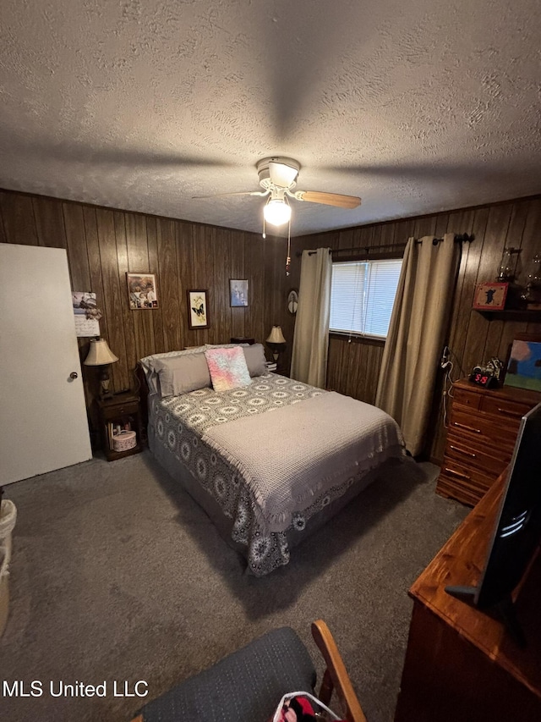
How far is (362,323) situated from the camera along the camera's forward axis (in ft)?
11.4

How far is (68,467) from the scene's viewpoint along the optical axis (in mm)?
2762

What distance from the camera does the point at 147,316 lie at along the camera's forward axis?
314cm

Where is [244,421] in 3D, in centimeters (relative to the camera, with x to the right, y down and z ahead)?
(-20, 46, 221)

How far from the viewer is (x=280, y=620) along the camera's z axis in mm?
1508

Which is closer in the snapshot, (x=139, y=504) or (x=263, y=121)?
(x=263, y=121)

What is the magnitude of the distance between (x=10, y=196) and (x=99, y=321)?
1.13 m

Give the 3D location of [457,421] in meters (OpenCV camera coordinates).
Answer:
(1.54, 0.49, 2.37)

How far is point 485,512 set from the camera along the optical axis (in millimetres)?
1230

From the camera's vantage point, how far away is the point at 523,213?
2.22 metres

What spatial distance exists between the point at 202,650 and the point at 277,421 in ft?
4.23

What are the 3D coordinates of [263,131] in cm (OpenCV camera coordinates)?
(-3, -111, 140)

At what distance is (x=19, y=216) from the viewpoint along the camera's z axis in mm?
2354

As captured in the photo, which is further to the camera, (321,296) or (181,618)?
(321,296)

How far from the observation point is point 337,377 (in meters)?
3.75

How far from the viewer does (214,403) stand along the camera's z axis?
103 inches

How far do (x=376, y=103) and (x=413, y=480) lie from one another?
2775 mm

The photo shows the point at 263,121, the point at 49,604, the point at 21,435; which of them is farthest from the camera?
the point at 21,435

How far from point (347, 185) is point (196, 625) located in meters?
2.84

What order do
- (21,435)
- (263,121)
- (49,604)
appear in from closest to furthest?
1. (263,121)
2. (49,604)
3. (21,435)

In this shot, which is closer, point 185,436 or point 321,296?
point 185,436

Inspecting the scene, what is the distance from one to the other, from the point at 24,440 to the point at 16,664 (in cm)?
173

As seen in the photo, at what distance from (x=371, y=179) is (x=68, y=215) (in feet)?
8.34
